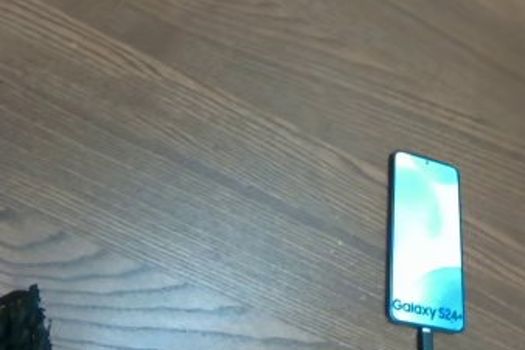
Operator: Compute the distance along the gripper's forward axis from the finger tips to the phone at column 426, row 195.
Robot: Around 33.2 centimeters forward.
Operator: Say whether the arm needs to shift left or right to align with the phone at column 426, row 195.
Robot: My answer: right.
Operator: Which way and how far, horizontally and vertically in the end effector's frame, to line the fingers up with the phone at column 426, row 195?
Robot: It's 13.0 centimeters right and 18.1 centimeters down.
